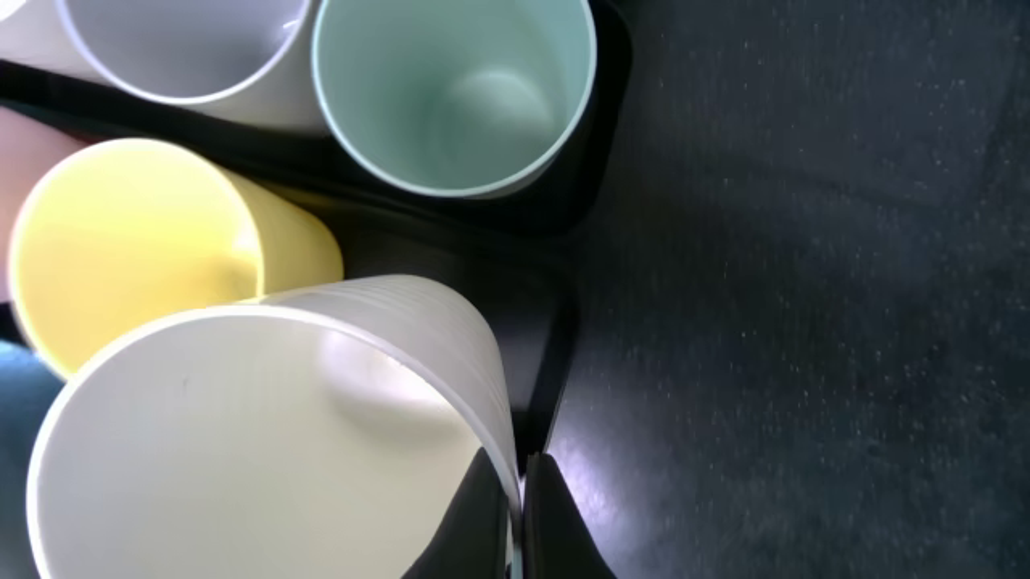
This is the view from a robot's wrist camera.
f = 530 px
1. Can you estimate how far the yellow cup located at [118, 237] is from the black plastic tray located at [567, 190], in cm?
15.5 centimetres
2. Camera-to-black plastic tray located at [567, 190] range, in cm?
21.6 centimetres
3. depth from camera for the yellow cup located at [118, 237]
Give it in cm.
15.9 centimetres
